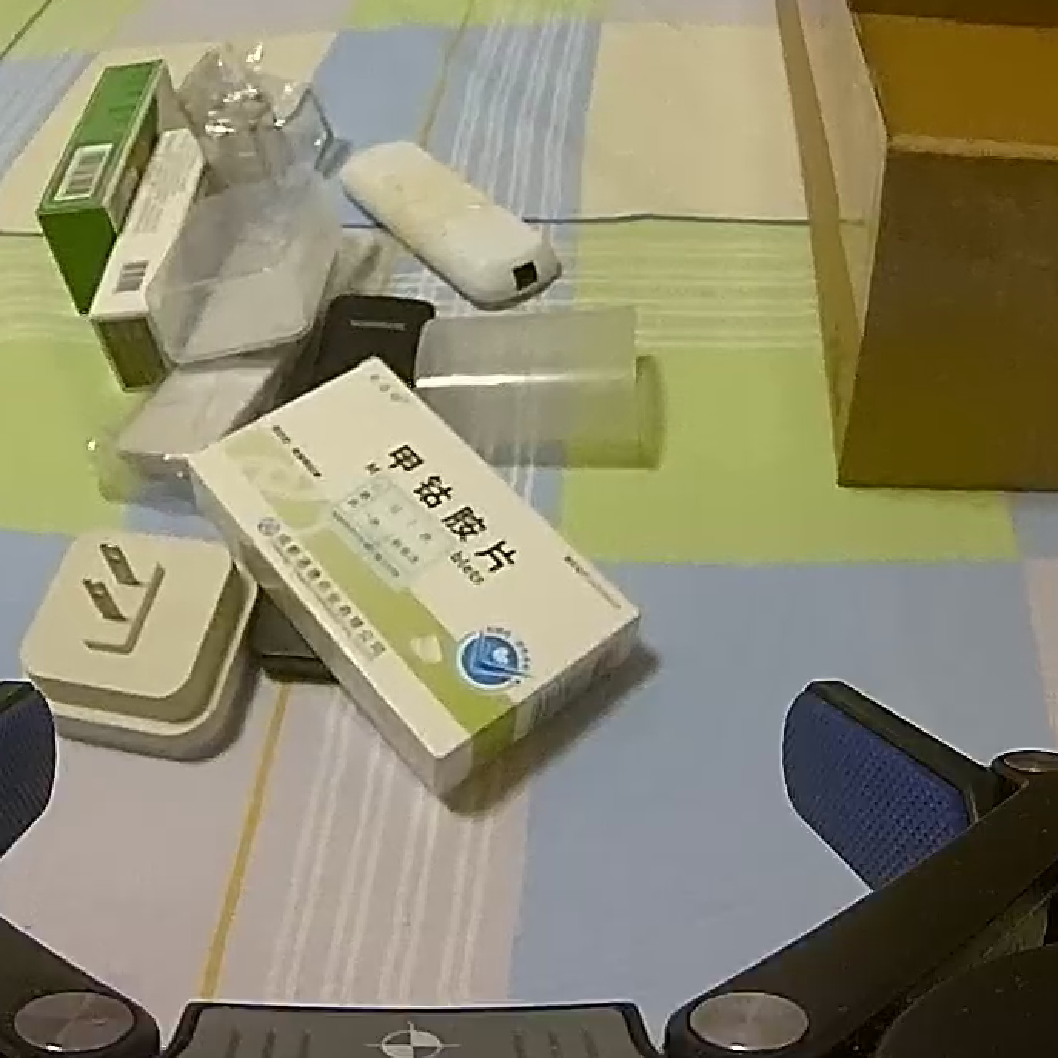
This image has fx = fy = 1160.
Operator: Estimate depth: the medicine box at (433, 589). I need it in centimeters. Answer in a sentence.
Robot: From the viewpoint of this photo, the medicine box at (433, 589) is 30.6 cm away.
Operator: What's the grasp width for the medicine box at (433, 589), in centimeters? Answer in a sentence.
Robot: The real-world width of the medicine box at (433, 589) is close to 7.3 cm.
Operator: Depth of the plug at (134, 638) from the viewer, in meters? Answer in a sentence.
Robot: Measured from the camera, the plug at (134, 638) is 0.314 m away.
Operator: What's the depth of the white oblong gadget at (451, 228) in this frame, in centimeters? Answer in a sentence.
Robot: Measured from the camera, the white oblong gadget at (451, 228) is 44.8 cm away.
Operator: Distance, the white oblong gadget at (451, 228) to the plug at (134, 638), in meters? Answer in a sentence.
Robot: The white oblong gadget at (451, 228) and the plug at (134, 638) sit about 0.212 m from each other.
